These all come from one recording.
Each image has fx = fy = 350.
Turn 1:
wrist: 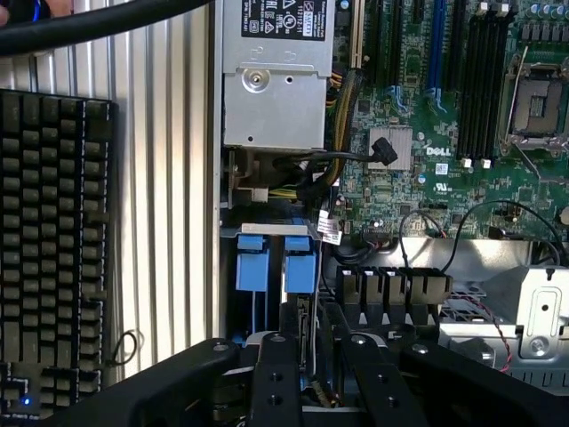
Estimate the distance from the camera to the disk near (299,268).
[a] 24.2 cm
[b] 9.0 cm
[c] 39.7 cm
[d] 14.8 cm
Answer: a
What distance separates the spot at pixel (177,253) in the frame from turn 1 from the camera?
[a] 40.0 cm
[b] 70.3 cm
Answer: a
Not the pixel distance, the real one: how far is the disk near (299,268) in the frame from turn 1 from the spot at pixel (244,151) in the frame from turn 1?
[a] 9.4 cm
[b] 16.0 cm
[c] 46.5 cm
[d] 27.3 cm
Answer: a
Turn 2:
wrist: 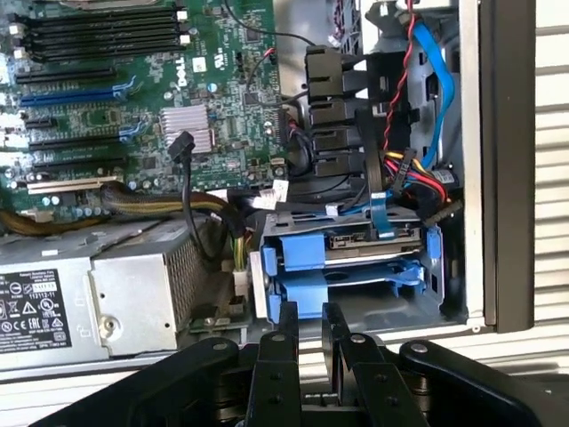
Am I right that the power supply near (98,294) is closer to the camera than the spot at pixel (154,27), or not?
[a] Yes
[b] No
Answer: a
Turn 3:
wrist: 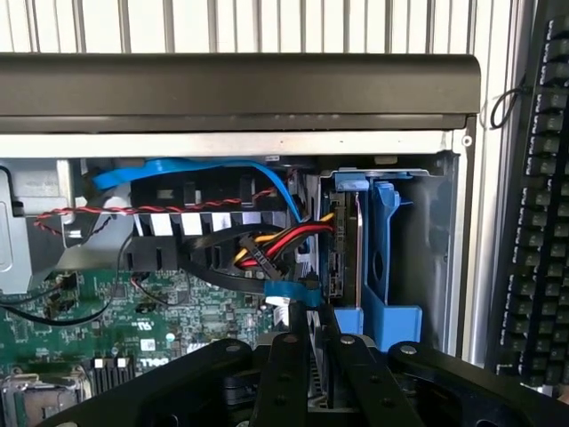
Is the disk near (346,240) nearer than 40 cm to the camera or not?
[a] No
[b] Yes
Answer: b
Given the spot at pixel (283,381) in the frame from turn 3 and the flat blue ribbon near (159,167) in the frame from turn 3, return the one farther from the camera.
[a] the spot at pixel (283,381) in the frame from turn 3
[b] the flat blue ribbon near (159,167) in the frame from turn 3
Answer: b
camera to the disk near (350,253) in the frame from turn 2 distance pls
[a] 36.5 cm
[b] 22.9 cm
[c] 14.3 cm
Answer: b
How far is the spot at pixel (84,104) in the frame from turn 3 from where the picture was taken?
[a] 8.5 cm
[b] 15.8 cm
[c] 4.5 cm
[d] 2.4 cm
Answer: b
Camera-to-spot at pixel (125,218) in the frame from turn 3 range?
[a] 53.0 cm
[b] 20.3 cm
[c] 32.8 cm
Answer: c
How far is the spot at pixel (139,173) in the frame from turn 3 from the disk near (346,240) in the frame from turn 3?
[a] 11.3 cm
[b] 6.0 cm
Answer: a
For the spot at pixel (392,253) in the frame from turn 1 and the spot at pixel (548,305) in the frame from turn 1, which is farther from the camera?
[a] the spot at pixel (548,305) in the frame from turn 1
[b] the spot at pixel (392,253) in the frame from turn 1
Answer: b
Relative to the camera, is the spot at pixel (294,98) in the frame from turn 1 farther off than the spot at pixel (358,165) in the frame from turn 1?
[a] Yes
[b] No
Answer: b
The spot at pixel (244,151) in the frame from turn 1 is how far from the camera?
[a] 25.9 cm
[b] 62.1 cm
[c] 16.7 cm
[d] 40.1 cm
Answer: a
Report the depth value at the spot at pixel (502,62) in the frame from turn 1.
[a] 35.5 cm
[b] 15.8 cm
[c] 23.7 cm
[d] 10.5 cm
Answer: a
